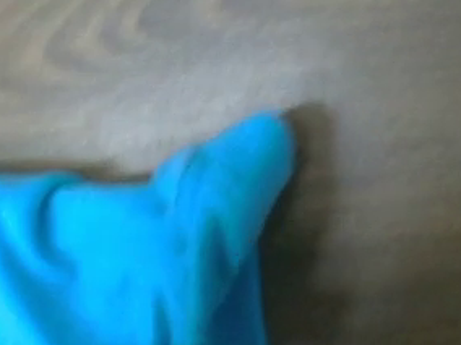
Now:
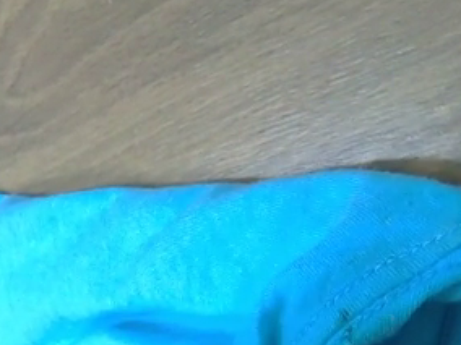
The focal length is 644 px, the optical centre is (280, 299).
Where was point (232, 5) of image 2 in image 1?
out of view
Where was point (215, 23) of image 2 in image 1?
out of view
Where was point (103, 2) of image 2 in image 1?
out of view
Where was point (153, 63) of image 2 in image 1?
out of view
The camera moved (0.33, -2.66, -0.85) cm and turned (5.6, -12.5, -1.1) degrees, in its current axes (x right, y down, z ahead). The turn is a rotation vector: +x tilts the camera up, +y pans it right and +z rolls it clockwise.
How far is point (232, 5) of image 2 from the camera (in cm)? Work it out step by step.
Match in image 1: out of view, so can't triangulate
Depth by eye ≈ 15.8 cm
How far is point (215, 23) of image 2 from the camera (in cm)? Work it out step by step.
Match in image 1: out of view, so can't triangulate
Depth by eye ≈ 16.2 cm
